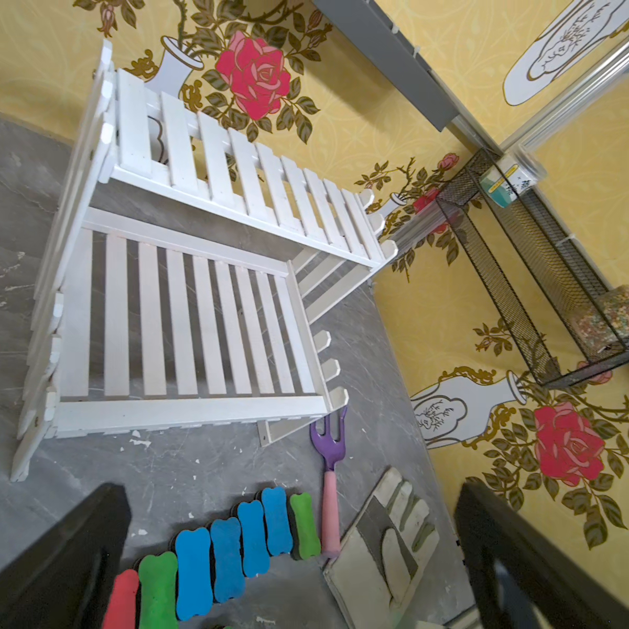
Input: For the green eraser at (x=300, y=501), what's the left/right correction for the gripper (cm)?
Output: Should be 1.9 centimeters to the right.
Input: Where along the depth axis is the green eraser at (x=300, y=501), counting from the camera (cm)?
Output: Estimated at 47.7 centimeters.
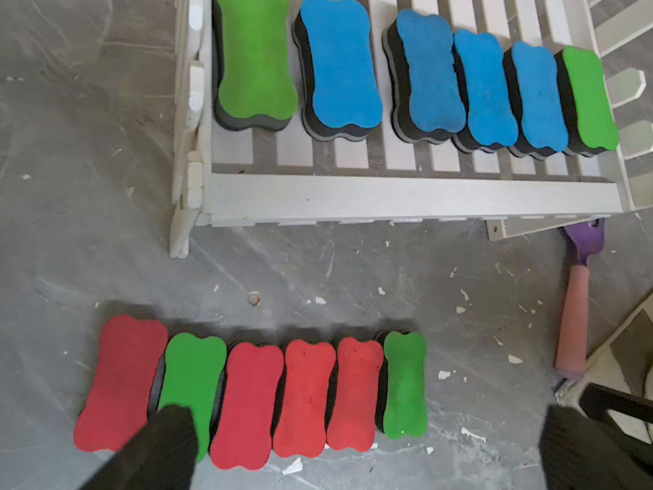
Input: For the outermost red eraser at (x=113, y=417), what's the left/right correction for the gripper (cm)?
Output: Should be 14.9 centimeters to the left.
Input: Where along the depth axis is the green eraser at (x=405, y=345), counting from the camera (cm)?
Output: Estimated at 35.2 centimeters.
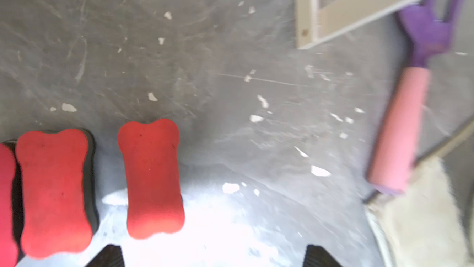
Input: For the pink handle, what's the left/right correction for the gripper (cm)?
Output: Should be 15.8 centimeters to the right.
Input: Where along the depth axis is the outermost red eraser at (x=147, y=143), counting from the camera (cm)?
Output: Estimated at 15.2 centimeters.
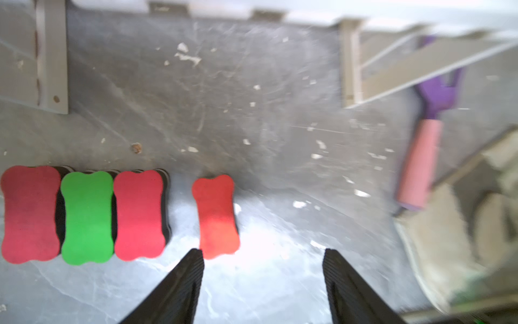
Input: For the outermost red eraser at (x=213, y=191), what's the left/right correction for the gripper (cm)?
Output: Should be 4.3 centimeters to the left.
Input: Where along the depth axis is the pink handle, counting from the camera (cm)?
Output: Estimated at 21.1 centimeters.
